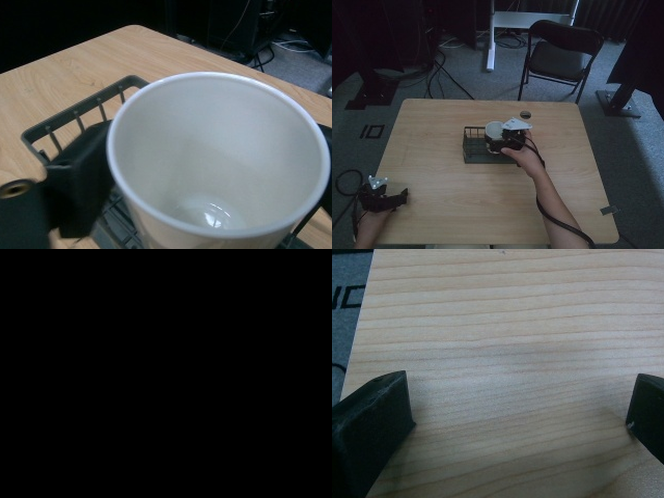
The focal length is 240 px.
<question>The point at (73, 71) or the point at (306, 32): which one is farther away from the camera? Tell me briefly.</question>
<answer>The point at (306, 32), I'd say.</answer>
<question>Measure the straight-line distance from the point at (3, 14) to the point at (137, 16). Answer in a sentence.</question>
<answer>They're about 25.2in apart.</answer>
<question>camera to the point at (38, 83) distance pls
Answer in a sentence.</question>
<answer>It's roughly 15.0in from the lens.</answer>
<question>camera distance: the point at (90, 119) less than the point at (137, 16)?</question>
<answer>Yep.</answer>
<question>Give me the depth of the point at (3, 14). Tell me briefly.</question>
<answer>Estimated at 31.0in.</answer>
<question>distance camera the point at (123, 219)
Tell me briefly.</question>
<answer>Looks like 7.5in.</answer>
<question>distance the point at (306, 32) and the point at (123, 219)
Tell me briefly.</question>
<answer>Best guess: 70.2in.</answer>
